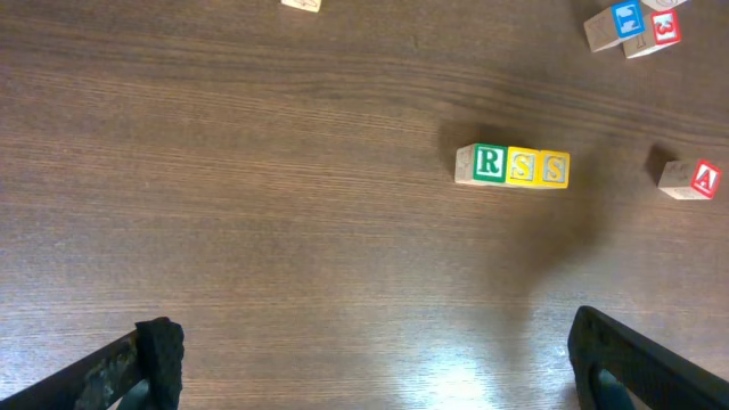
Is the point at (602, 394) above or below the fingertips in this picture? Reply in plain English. In the picture, the point at (602, 394) is below the fingertips.
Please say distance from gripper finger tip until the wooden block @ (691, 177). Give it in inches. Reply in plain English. Estimated at 16.0 inches.
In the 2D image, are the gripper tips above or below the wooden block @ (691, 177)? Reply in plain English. The gripper tips appear below the wooden block @ (691, 177) in the 2D image.
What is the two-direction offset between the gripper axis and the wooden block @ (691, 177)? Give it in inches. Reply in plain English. The gripper should go 12.3 inches right and 2.2 inches down.
